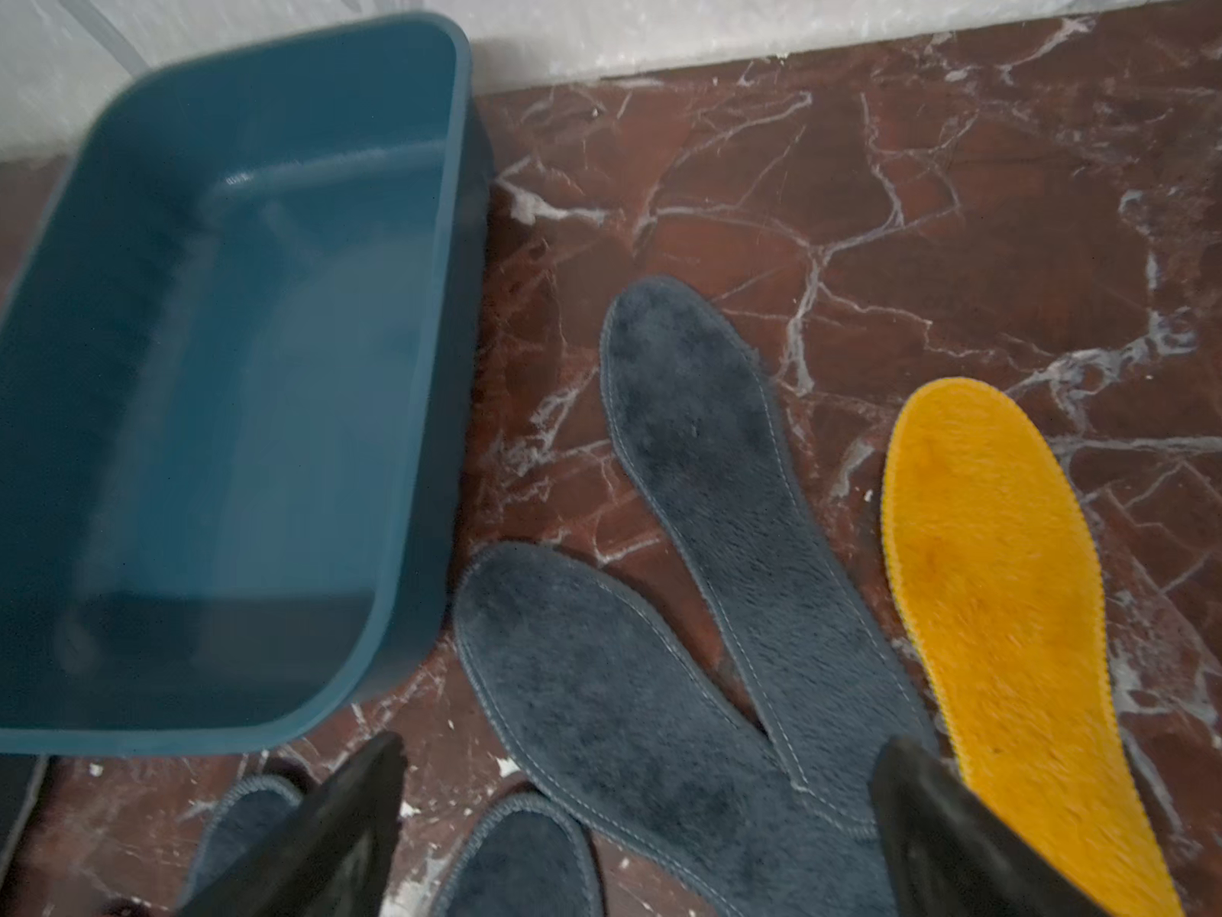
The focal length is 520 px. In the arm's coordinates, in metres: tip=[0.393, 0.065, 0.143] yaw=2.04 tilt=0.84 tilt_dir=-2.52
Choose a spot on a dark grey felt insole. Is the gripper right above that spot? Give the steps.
Dark grey felt insole: at (624, 737)
Where the gripper would land: (689, 709)
Gap right in the image ≈ -0.028 m
Gap up in the image ≈ -0.011 m
Image right, in the arm's axes = (cos(yaw), sin(yaw)) = (cos(2.04), sin(2.04)) = (-0.452, 0.892)
Image up, in the arm's axes = (-sin(yaw), cos(yaw)) = (-0.892, -0.452)
Move = gap right × image right + gap up × image up = -0.028 × (-0.452, 0.892) + (-0.011) × (-0.892, -0.452) = (0.022, -0.020) m
Target = tip + move = (0.393, 0.065) + (0.022, -0.020) = (0.415, 0.045) m
Length of the move = √(0.022² + (-0.020)²) = 0.030 m
Lined up (within 0.02 m)? 0.030 ≥ 0.02, so no
